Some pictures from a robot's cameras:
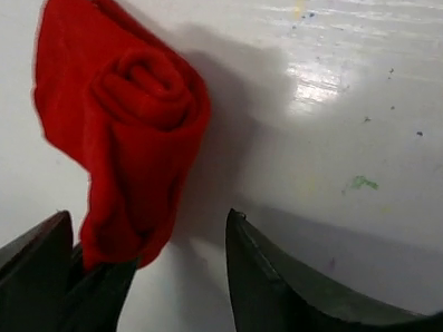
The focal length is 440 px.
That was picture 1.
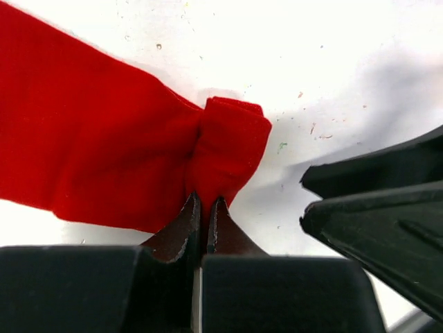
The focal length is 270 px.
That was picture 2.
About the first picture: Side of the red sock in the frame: left.
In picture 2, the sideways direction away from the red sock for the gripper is right.
